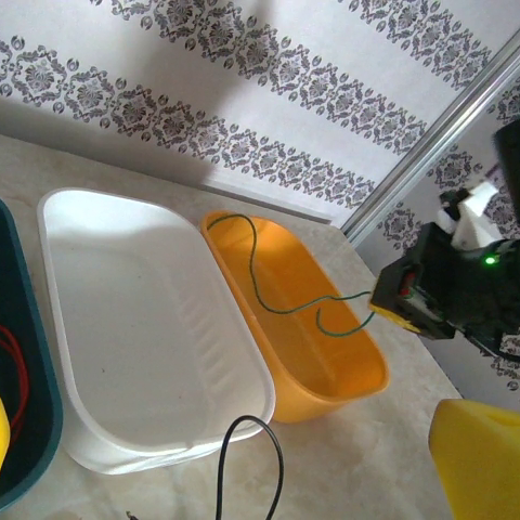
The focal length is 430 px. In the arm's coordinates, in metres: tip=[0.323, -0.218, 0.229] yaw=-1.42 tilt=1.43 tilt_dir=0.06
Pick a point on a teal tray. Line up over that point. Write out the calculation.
Teal tray: pixel (30, 359)
Spot straight below the gripper: below the picture
Error right in the picture ≈ -0.037 m
Error up in the picture ≈ 0.118 m
Picture right, in the arm's axes = (cos(yaw), sin(yaw)) = (cos(-1.42), sin(-1.42)) = (0.150, -0.989)
Picture up, in the arm's axes = (-sin(yaw), cos(yaw)) = (0.989, 0.150)
Move = error right × picture right + error up × picture up = -0.037 × (0.150, -0.989) + 0.118 × (0.989, 0.150) = (0.111, 0.054) m
Goal = tip + move = (0.323, -0.218) + (0.111, 0.054) = (0.434, -0.164) m
Length of the move = √(0.111² + 0.054²) = 0.123 m
Already lined up (within 0.02 m)? 0.123 ≥ 0.02, so no
